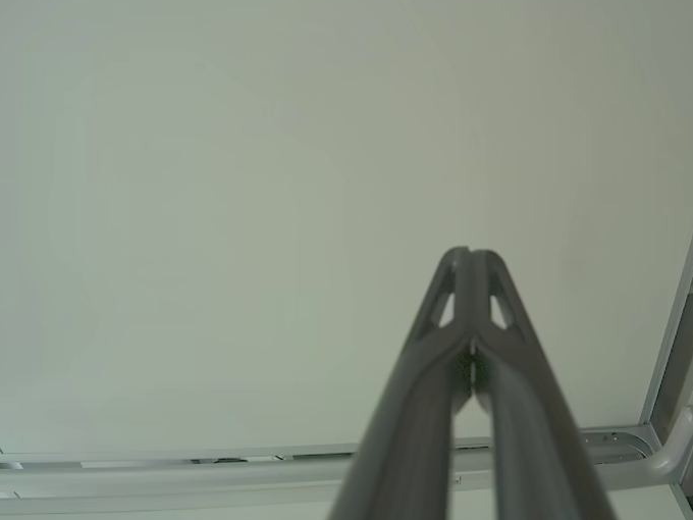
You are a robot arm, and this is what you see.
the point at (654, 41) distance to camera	52.2 centimetres
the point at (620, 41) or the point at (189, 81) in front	the point at (620, 41)
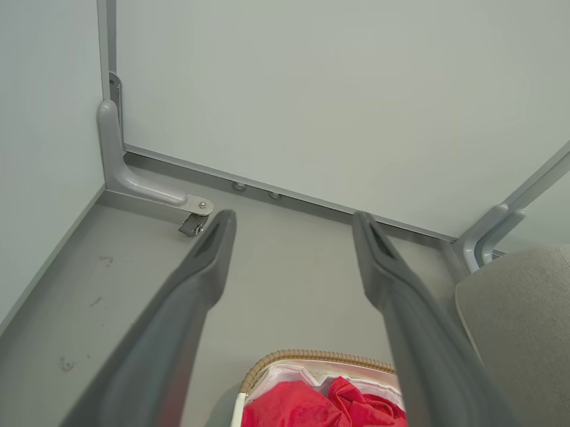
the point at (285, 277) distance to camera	64.8 centimetres
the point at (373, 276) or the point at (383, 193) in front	the point at (373, 276)
